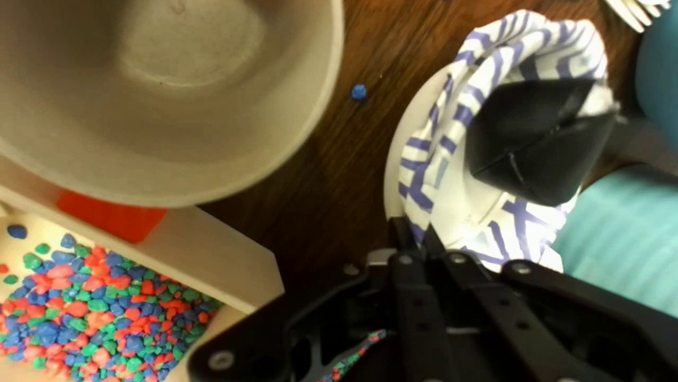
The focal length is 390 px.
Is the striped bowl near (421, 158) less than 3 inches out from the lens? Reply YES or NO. NO
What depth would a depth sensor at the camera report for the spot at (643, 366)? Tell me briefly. The camera is 3.6 inches from the spot at (643, 366).
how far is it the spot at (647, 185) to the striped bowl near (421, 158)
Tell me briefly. 9.3 inches or so.
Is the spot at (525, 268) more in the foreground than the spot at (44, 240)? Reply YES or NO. YES
